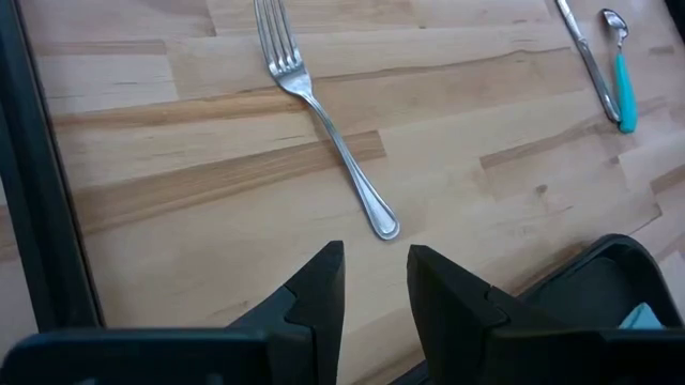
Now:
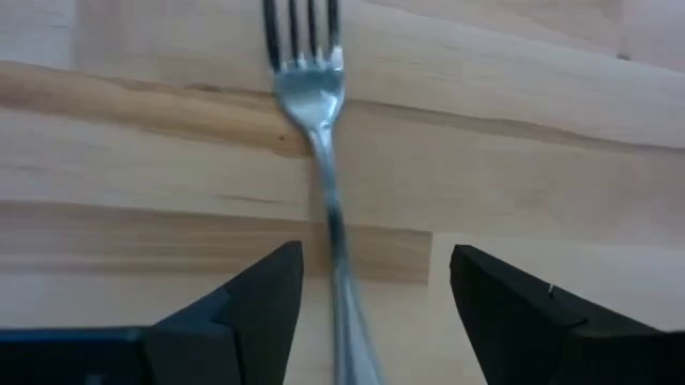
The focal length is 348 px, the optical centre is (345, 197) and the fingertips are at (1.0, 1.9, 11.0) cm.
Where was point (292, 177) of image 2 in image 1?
[302, 121]
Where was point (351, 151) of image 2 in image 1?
[324, 101]
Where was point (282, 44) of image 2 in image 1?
[271, 60]
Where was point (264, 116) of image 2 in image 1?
[277, 97]
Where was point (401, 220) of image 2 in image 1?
[362, 128]
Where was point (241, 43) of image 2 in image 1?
[251, 66]
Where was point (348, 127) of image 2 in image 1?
[318, 91]
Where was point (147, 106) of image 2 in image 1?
[221, 107]
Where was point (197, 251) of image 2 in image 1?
[273, 171]
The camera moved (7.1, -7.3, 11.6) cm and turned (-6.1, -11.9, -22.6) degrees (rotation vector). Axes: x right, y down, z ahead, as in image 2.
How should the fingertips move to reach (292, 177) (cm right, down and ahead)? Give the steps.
Same point in image 1: (302, 121)
Lens distortion: small
Corrected for the turn = (302, 121) rotated by (6.1, 11.9, 22.6) degrees = (414, 85)
Parallax in x = 414 − 292 = 122 px
Pixels from centre = 414 − 345 = 69 px
Depth = (focal length × move right − pixels from centre × move ahead) ÷ parallax = (348 × 7.1 − 69 × 11.6) ÷ 122 = (2470.8 − 800.4) ÷ 122 = 1670.4 ÷ 122 = 13.7 cm
Right of the camera = (x − centre x) × depth ÷ focal length = (292 − 345) × 13.7 ÷ 348 = -2.1 cm
Down from the camera = (y − centre y) × depth ÷ focal length = (177 − 197) × 13.7 ÷ 348 = -0.8 cm
Offset = (right, down, depth) − fingertips = (-2.1, -0.8, 13.7) − (1.0, 1.9, 11.0) = (-3.1, -2.7, 2.7) cm
Is that point where the fingertips would close? no
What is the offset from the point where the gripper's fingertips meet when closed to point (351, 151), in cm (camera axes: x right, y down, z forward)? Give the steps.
Same point in image 1: (324, 101)
Lens distortion: small
Corrected for the turn = (324, 101) rotated by (6.1, 11.9, 22.6) degrees = (444, 72)
Parallax in x = 444 − 351 = 93 px
Pixels from centre = 444 − 345 = 99 px
Depth = (focal length × move right − pixels from centre × move ahead) ÷ parallax = (348 × 7.1 − 99 × 11.6) ÷ 93 = (2470.8 − 1148.4) ÷ 93 = 1322.4 ÷ 93 = 14.2 cm
Right of the camera = (x − centre x) × depth ÷ focal length = (351 − 345) × 14.2 ÷ 348 = 0.2 cm
Down from the camera = (y − centre y) × depth ÷ focal length = (151 − 197) × 14.2 ÷ 348 = -1.9 cm
Offset = (right, down, depth) − fingertips = (0.2, -1.9, 14.2) − (1.0, 1.9, 11.0) = (-0.8, -3.8, 3.2) cm
Is that point where the fingertips would close? no
